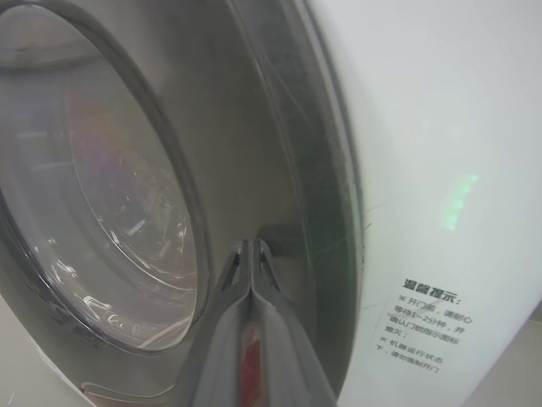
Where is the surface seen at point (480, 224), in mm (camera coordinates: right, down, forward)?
(72, 7, 103)

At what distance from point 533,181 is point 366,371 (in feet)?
0.374

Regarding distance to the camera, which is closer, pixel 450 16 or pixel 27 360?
pixel 450 16

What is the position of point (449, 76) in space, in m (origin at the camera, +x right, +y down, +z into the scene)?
(0.055, -0.040, 0.090)

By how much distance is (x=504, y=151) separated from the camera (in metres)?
0.092

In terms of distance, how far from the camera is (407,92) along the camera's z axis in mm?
96

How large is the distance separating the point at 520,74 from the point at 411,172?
0.131 feet

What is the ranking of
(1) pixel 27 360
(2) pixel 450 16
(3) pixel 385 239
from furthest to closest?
(1) pixel 27 360 → (3) pixel 385 239 → (2) pixel 450 16

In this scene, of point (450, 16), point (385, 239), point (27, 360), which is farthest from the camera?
point (27, 360)

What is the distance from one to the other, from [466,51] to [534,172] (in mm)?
43

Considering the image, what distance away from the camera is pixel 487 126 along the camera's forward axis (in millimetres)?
92

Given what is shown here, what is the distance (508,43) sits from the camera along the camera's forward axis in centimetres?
8.2

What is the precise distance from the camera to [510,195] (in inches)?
3.79

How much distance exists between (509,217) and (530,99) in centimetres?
3.8

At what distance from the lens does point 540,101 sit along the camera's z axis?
0.084m

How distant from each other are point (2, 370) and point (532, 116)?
0.867 meters

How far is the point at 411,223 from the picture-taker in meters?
0.114

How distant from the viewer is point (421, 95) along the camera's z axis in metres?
0.095

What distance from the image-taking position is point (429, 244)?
0.114m

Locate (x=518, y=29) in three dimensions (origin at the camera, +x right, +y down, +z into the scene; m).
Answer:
(0.068, -0.048, 0.080)

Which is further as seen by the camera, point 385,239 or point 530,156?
point 385,239
